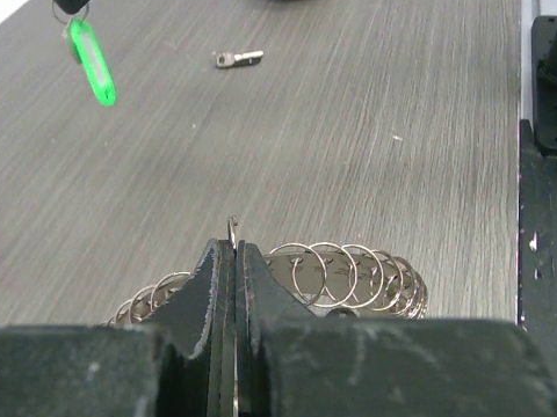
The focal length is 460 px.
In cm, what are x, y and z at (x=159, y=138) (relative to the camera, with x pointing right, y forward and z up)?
(-11.7, 44.0, 6.9)

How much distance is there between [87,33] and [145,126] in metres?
0.224

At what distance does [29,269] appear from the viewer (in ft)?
1.171

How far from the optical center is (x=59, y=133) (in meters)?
0.464

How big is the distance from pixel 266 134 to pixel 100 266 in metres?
0.189

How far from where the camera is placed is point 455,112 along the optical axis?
41.8 centimetres

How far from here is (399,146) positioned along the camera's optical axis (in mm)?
398

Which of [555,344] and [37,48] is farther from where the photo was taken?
[37,48]

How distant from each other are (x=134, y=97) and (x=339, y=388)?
50.3 cm

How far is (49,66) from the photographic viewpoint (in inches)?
21.68

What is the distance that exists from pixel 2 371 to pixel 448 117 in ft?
1.412

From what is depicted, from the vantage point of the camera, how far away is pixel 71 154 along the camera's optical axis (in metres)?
0.440

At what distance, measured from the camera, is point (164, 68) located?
0.516 m

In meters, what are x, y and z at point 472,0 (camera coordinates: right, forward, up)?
(0.225, 0.534, 0.241)

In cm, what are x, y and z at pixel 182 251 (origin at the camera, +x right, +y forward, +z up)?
(-7.5, 35.3, -3.4)

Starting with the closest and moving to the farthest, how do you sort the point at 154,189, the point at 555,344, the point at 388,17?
1. the point at 555,344
2. the point at 154,189
3. the point at 388,17

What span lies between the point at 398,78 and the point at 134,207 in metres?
0.286

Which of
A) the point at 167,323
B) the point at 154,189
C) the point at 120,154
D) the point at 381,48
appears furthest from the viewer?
the point at 381,48

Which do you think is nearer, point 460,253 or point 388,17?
point 460,253

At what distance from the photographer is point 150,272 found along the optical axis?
1.127 ft

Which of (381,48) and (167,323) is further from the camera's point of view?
(381,48)

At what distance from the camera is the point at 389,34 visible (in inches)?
20.04

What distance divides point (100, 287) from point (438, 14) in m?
0.462
